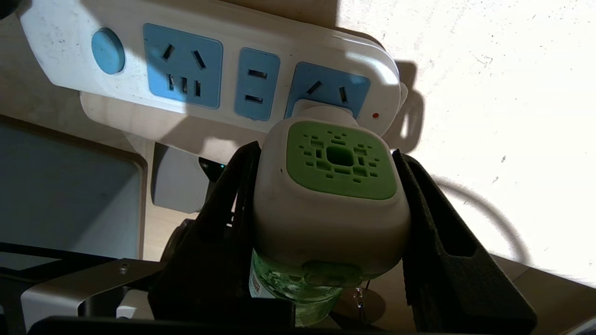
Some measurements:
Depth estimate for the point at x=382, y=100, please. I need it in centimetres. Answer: 13.2
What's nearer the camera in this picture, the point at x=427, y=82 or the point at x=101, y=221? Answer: point at x=427, y=82
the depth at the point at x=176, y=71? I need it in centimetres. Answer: 12.7
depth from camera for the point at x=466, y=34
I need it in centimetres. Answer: 15.0
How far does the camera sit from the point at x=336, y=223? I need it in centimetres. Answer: 7.8
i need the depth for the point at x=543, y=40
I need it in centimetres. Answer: 14.9
